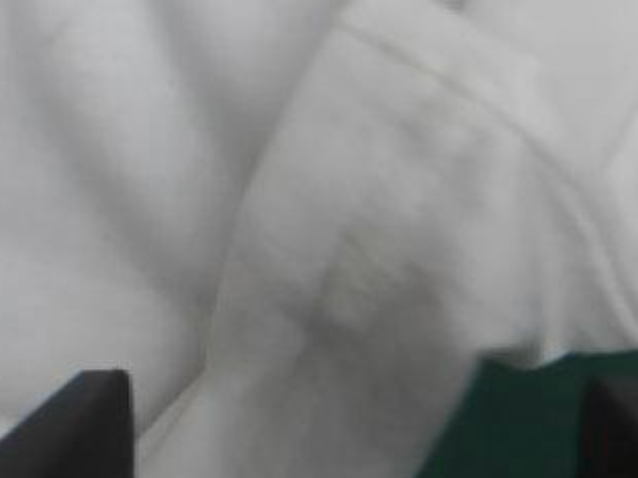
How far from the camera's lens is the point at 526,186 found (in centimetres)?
14.1

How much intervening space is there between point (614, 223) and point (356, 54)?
4.4cm

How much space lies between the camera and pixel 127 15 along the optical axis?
145 millimetres

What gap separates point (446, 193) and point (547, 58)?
0.93 inches

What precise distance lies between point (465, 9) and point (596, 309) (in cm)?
5.0

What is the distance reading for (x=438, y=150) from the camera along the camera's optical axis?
14.2cm

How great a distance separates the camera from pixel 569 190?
5.58 inches

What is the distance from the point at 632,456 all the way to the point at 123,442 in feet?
0.19

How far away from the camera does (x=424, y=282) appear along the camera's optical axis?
0.495 ft

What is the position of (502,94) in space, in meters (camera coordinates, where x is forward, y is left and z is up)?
(0.137, -0.025, 0.020)

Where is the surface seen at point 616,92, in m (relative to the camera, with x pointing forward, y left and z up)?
(0.135, -0.040, 0.020)

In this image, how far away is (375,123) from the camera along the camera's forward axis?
144 millimetres

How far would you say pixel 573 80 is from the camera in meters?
0.14

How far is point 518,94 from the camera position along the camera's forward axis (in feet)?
0.45

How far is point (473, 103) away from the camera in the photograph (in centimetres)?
13.8

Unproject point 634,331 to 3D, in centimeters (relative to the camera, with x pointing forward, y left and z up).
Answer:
(15.3, -4.8, -1.4)
